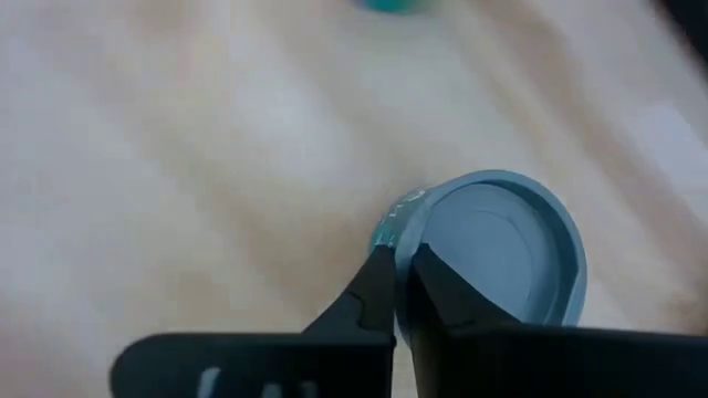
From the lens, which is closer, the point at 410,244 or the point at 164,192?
the point at 410,244

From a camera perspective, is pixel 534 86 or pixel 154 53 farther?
pixel 534 86

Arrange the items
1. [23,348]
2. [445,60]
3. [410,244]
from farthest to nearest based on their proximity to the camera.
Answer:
[445,60], [23,348], [410,244]

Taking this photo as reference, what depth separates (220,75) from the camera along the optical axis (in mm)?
158

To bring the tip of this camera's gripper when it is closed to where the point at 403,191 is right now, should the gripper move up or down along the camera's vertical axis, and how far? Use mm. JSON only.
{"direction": "up", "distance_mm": 23}

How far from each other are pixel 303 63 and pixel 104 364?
0.15m

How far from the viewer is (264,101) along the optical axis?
16.0 centimetres

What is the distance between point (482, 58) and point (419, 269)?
0.463ft

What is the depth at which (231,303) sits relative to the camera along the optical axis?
0.15m

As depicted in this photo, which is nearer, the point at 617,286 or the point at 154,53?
the point at 154,53

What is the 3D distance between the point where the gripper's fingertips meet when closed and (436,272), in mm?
26

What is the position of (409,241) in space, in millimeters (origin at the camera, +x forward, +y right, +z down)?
(100, 14, 11)

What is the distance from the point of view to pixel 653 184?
196mm

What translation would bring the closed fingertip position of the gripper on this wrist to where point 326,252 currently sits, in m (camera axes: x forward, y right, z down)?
(0.050, -0.025, 0.004)

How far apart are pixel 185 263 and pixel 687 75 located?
0.29 metres

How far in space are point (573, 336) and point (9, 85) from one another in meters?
0.20

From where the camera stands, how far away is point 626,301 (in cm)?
18.5

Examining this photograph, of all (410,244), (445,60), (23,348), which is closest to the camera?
(410,244)

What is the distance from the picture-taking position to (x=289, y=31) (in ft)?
0.54

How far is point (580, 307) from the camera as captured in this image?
0.12m

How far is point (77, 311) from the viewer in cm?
13.8

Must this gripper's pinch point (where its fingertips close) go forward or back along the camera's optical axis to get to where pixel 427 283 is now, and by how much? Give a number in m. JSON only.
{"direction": "back", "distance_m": 0.032}

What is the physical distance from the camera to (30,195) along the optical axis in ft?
0.46

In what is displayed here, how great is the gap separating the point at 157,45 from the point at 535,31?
18.7 cm

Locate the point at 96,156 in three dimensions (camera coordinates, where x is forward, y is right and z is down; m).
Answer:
(0.145, -0.107, -0.018)

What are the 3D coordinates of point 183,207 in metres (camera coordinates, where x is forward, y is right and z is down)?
(0.149, -0.074, 0.003)

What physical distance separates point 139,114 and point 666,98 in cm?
27.3
